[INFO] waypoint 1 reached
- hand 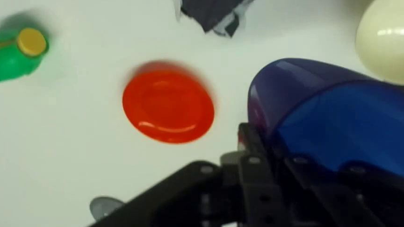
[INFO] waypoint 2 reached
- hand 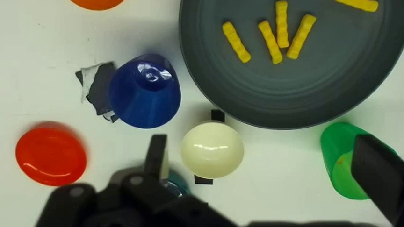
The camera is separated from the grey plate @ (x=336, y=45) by 0.407m.
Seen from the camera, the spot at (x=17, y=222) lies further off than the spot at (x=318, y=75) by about 0.106m.
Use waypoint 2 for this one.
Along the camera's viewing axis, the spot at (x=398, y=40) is 0.380m out.
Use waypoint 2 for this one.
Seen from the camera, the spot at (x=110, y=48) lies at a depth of 0.416m.
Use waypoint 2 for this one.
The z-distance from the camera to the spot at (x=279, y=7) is 0.379m.
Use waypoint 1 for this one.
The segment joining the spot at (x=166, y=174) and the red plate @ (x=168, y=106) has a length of 0.119m.
